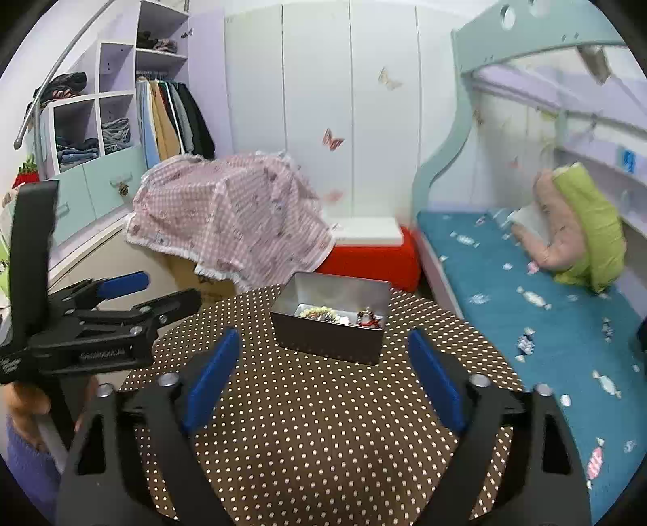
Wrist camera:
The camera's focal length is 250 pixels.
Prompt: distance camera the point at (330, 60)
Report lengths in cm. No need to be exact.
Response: That's 107 cm.

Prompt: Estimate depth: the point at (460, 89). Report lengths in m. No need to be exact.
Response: Roughly 1.03 m from the viewpoint.

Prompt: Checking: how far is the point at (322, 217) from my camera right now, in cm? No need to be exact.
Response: I'd estimate 134 cm.

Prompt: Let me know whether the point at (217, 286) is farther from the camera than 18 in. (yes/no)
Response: Yes.

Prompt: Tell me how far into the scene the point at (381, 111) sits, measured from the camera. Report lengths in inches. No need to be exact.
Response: It's about 48 in away.

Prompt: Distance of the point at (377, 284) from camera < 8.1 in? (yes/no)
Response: No.

